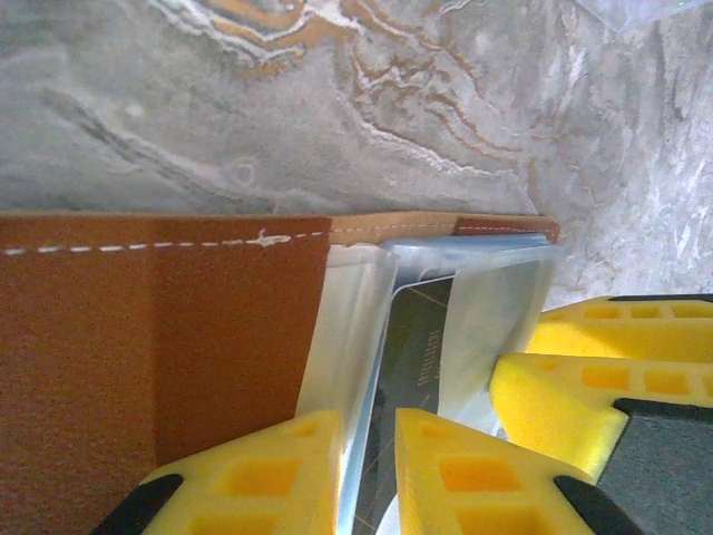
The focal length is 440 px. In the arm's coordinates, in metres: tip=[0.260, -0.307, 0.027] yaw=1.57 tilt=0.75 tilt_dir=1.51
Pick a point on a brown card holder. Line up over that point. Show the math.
Brown card holder: pixel (168, 336)
Where the gripper would land: (357, 423)
Error right in the image ≈ -0.032 m
Error up in the image ≈ 0.039 m
Image right, in the arm's axes = (cos(yaw), sin(yaw)) = (cos(1.57), sin(1.57)) = (0.001, 1.000)
Image up, in the arm's axes = (-sin(yaw), cos(yaw)) = (-1.000, 0.001)
Move = error right * image right + error up * image up = -0.032 * (0.001, 1.000) + 0.039 * (-1.000, 0.001) = (-0.039, -0.032) m
New position = tip + move = (0.260, -0.307) + (-0.039, -0.032) = (0.221, -0.339) m
Length of the move = sqrt((-0.039)^2 + (-0.032)^2) = 0.050 m
Lined up before moving (within 0.02 m)? 0.050 >= 0.02, so no
